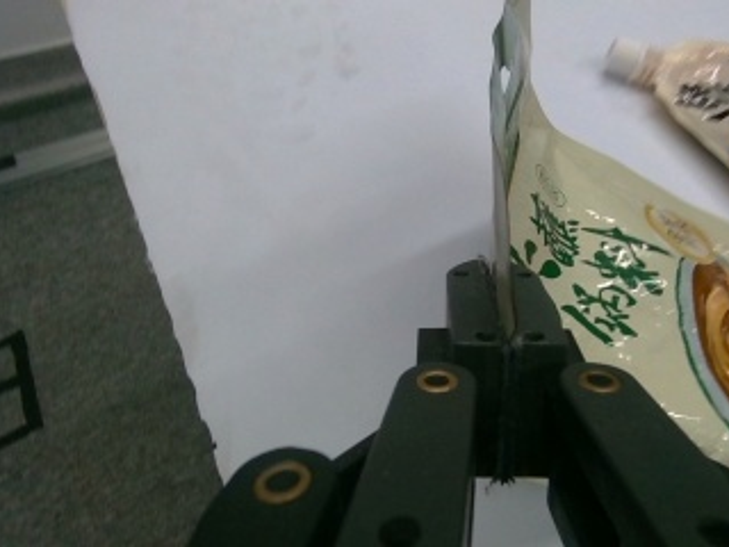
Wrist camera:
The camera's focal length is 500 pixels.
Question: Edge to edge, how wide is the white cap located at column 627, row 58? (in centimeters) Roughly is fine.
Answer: Probably around 2 centimeters.

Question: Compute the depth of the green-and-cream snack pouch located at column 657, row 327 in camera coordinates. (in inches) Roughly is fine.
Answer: Depth: 7 inches.

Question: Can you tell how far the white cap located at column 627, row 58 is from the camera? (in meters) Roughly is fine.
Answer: Close to 0.26 meters.

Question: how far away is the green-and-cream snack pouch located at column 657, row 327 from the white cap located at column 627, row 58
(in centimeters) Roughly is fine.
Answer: Roughly 16 centimeters in a straight line.

